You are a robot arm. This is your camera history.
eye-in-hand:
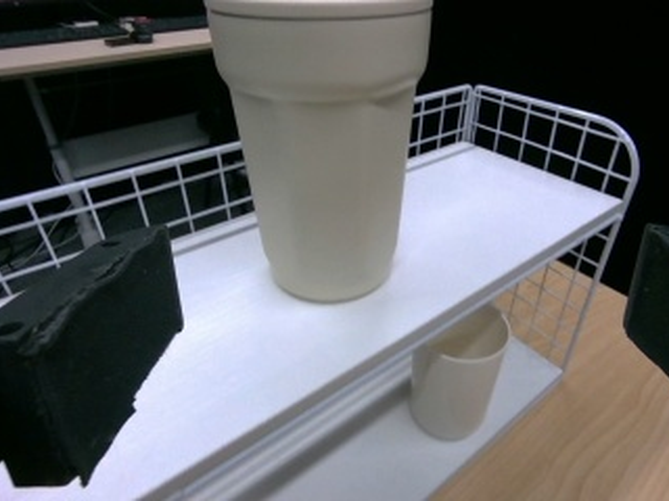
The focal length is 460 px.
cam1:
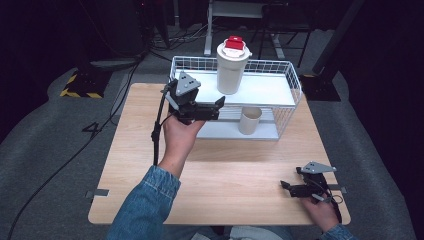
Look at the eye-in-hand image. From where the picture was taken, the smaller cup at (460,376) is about 31.4 centimeters away.
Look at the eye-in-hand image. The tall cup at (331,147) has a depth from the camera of 20.1 centimeters.
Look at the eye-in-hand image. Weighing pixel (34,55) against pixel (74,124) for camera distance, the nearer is pixel (34,55).
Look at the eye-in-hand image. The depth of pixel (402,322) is 24.1 centimeters.
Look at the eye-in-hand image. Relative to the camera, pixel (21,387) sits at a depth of 5.8 centimeters.
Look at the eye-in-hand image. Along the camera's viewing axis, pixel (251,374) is 21.8 centimeters out.
